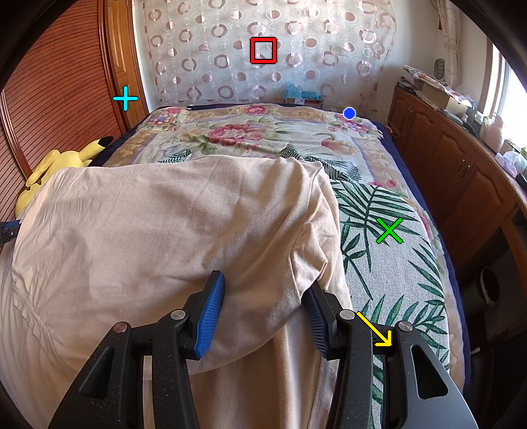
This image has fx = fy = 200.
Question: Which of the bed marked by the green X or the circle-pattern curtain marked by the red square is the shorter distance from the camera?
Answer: The bed

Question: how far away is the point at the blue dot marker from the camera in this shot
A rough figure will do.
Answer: Roughly 166 cm

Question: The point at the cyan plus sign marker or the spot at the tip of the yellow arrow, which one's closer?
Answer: The spot at the tip of the yellow arrow

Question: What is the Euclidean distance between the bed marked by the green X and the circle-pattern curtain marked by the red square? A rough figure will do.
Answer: Roughly 188 cm

